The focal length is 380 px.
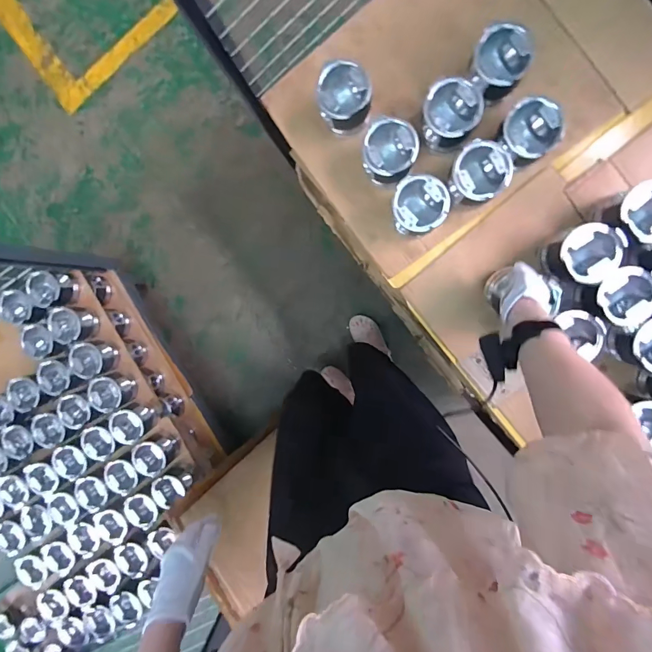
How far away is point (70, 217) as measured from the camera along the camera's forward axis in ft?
4.704

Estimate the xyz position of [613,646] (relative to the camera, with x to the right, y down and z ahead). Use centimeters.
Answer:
(12.6, 14.0, 16.5)

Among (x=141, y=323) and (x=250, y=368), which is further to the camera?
(x=250, y=368)

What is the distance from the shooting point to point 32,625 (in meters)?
1.536

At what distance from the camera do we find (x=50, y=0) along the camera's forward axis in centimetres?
138.9

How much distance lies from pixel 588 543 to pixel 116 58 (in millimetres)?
1832

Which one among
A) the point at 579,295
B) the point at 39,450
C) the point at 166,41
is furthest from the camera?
the point at 166,41

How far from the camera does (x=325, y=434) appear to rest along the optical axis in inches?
28.68

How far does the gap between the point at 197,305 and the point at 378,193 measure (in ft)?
2.926

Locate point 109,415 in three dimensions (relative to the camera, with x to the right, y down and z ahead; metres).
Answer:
(-0.613, 0.255, 1.067)

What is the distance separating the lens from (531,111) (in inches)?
26.29

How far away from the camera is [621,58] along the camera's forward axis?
27.45 inches

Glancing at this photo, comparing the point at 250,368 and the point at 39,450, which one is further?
the point at 250,368

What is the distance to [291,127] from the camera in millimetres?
800

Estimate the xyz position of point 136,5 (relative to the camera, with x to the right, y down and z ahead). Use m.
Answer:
(-0.680, -1.152, 1.354)

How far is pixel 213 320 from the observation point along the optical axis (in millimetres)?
1409

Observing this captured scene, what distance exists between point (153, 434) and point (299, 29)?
105.7 centimetres

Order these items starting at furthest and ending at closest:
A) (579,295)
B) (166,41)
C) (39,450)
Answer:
(166,41) > (39,450) > (579,295)

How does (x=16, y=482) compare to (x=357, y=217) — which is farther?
(x=16, y=482)

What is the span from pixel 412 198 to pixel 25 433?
1.236 m

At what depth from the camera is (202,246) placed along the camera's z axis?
4.641ft

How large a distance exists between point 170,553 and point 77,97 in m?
1.607

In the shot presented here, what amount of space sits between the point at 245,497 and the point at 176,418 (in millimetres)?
355
